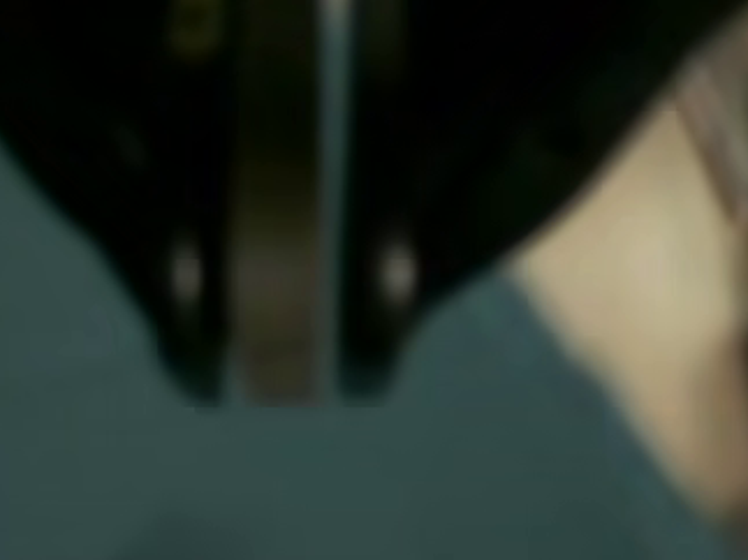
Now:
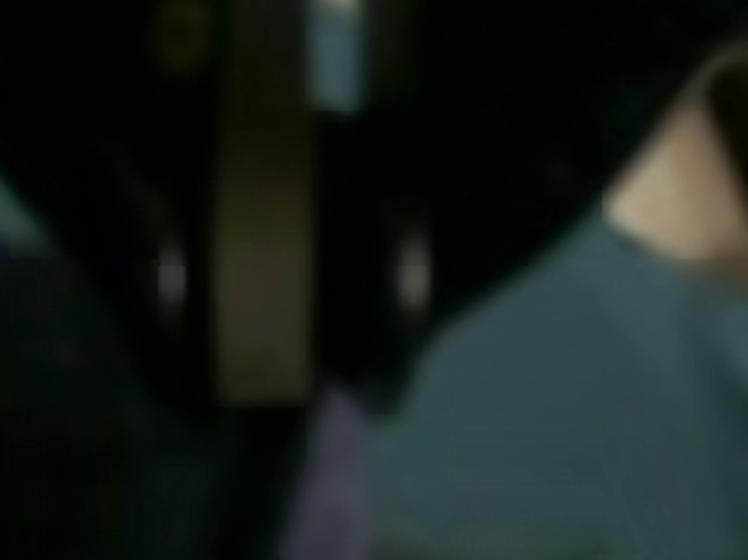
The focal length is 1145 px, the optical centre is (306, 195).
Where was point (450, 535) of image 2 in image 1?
out of view
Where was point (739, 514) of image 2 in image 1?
out of view
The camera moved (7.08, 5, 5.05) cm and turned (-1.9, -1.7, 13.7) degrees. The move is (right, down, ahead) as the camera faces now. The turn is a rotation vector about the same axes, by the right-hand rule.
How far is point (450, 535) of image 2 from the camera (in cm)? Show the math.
Match in image 1: out of view, so can't triangulate
Depth ≈ 26.6 cm
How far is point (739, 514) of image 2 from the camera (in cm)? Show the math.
Match in image 1: out of view, so can't triangulate
Depth ≈ 40.7 cm
